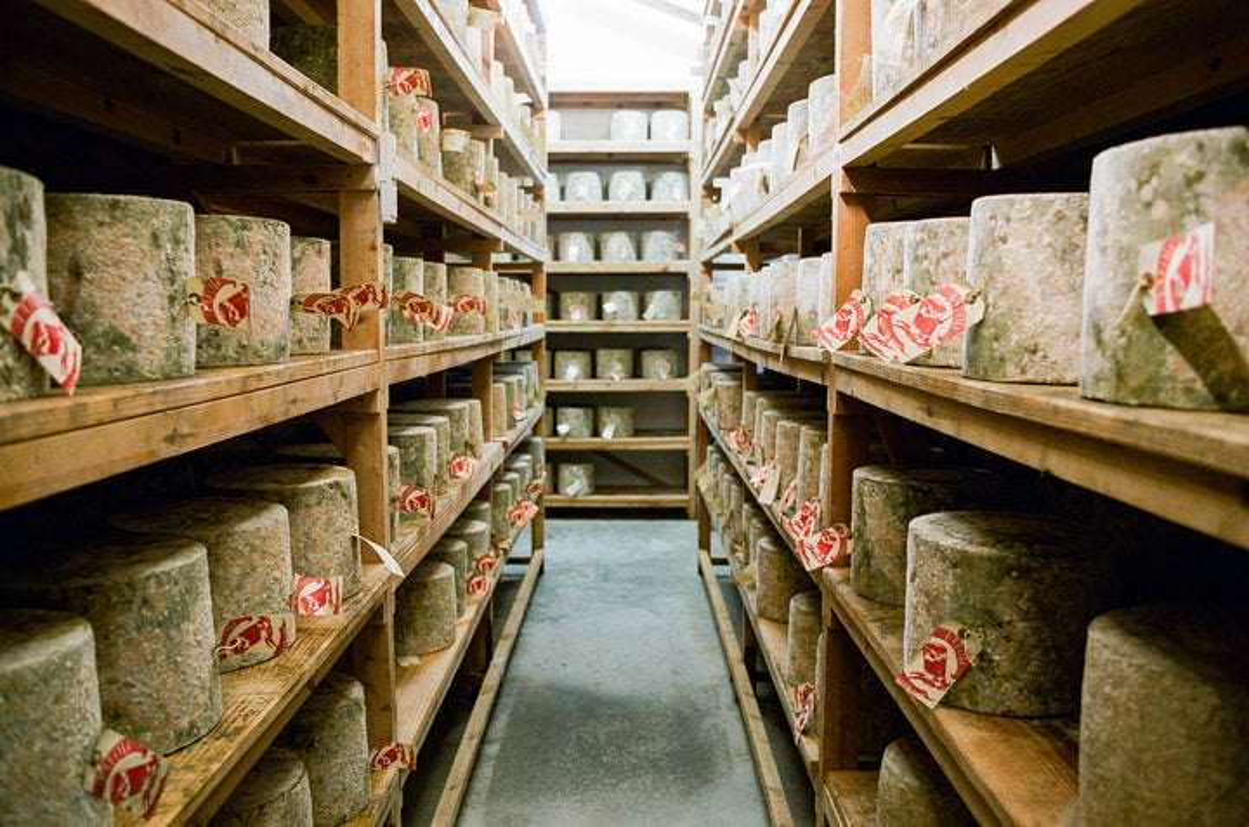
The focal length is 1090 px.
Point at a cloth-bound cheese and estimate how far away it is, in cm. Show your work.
Location: (1138, 245)
Endpoints: (1159, 404), (1180, 134)
Apparent span = sqrt((1180 - 1159)^2 + (404 - 134)^2) = 271 px
True span ≈ 29.1 cm
Depth = focal length * true span / apparent span = 1090 * 29.1 / 271 = 117.0 cm
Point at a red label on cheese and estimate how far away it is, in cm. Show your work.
Location: (941, 663)
Endpoints: (913, 694), (968, 630)
Apparent span = sqrt((968 - 913)^2 + (694 - 630)^2) = 84 px
True span ≈ 12.3 cm
Depth = focal length * true span / apparent span = 1090 * 12.3 / 84 = 159.6 cm
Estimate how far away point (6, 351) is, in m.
1.18
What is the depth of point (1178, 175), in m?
1.17
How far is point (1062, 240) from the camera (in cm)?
146.7
